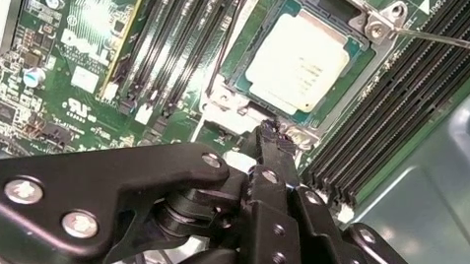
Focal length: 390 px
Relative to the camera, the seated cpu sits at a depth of 0.196 m.
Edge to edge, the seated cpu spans 0.042 m.
